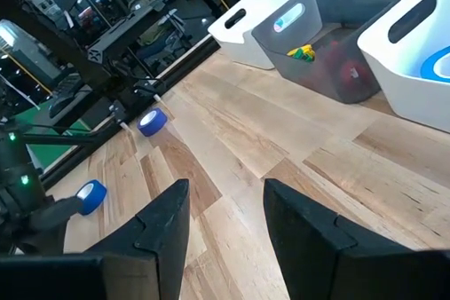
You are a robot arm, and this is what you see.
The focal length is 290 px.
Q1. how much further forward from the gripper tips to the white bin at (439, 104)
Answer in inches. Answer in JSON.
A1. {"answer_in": 4.3}

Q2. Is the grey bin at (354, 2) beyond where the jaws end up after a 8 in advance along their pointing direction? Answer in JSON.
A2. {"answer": true}

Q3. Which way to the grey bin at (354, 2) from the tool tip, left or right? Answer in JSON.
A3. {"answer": "right"}

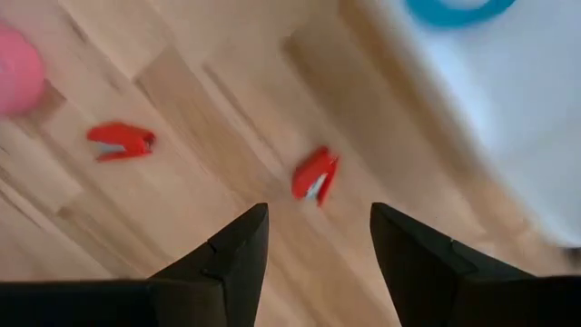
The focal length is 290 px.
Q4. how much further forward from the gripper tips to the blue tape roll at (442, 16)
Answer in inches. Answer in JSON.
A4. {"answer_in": 4.0}

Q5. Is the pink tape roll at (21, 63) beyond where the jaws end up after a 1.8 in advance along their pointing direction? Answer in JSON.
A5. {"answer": true}

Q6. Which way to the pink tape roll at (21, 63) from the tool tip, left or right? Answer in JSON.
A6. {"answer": "left"}

